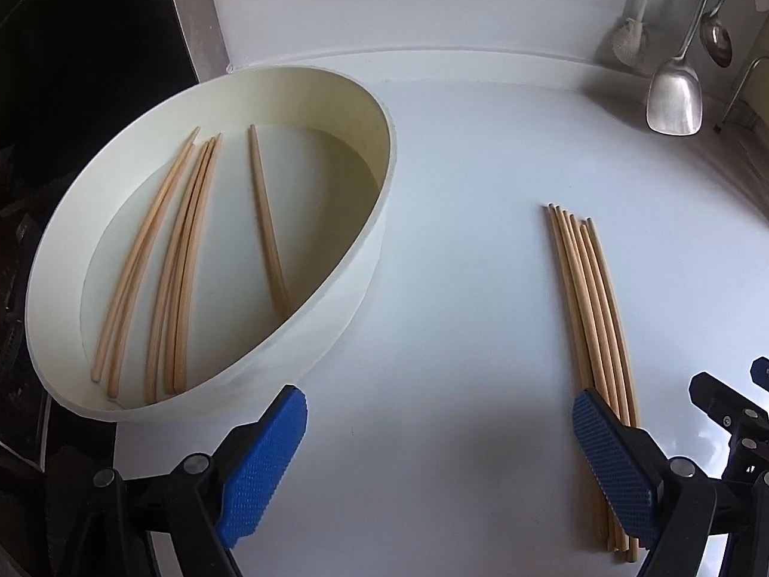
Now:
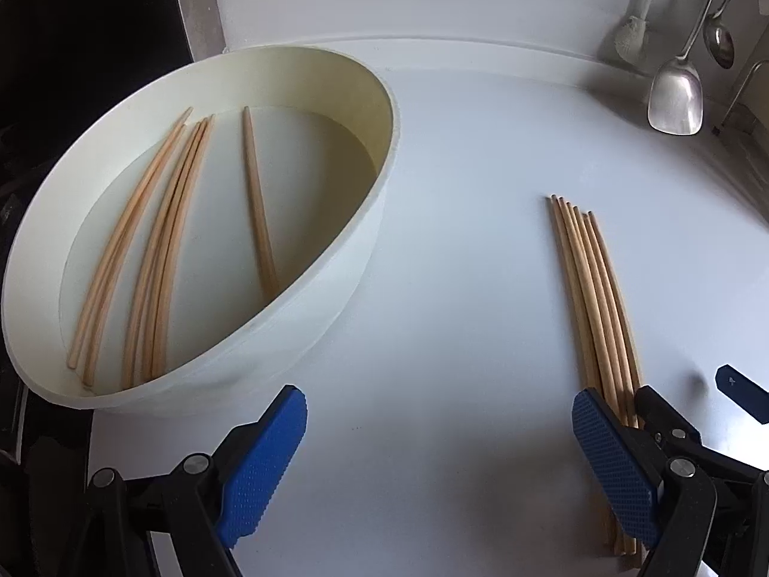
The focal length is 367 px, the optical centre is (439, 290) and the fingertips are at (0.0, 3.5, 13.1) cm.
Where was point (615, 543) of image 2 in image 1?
[609, 538]
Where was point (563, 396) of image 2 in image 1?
[559, 398]
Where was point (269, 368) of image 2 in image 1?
[282, 379]
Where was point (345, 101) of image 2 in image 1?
[344, 118]
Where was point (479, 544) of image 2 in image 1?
[478, 539]
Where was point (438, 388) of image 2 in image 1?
[439, 394]
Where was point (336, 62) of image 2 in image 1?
[333, 81]
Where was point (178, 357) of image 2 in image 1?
[197, 372]
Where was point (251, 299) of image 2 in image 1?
[265, 318]
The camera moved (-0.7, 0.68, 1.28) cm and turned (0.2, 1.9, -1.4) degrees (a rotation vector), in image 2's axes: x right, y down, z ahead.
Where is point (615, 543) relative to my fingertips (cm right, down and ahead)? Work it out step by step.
Same point in image 1: (609, 538)
Lens distortion: too large to triangulate
Estimated depth ≈ 14.3 cm
Right of the camera ≈ 9.3 cm
Down from the camera ≈ 13.4 cm
From the fingertips = (right, down, depth) − fingertips = (9.3, 13.4, 14.3) − (0.0, 3.5, 13.1) = (9.3, 9.9, 1.2) cm
Would the fingertips close on that exact spot? no
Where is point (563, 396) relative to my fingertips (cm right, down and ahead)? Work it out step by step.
Same point in image 1: (559, 398)
Lens distortion: small
Corrected for the turn = (559, 398) rotated by (-0.2, -1.9, 1.4) degrees = (543, 401)
Disparity in x = 543 − 563 = -20 px
Pixels from centre = 543 − 439 = 104 px
Depth = (focal length × move right − pixels from centre × move ahead) / disparity = (367 × (-0.7) − 104 × 1.28) / (-20) = (-256.9 − 133.12) / (-20) = -390.02 / (-20) = 19.5 cm
Right of the camera ≈ 7.1 cm
Down from the camera ≈ 6.0 cm
From the fingertips = (right, down, depth) − fingertips = (7.1, 6.0, 19.5) − (0.0, 3.5, 13.1) = (7.1, 2.5, 6.4) cm
Would the fingertips close on that exact spot? no
